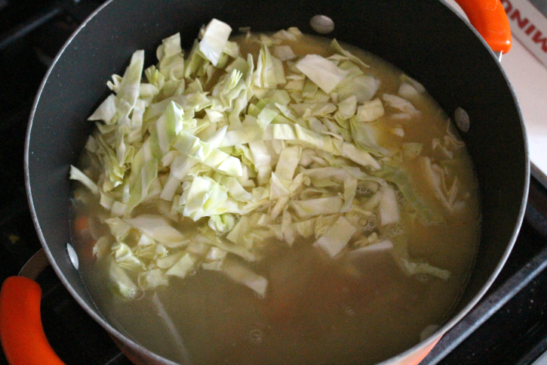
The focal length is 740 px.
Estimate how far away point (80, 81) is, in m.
0.387
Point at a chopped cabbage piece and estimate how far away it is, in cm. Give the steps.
Position in the image: (321, 72)
Edges: (300, 60), (339, 81)
Size in pixels = √((339 - 300)² + (81 - 60)²) = 44 px
Real size ≈ 2.5 cm
Depth = focal length · real size / size in pixels = 740 · 2.5 / 44 = 42.0 cm
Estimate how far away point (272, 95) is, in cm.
40.8
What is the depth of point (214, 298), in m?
0.364
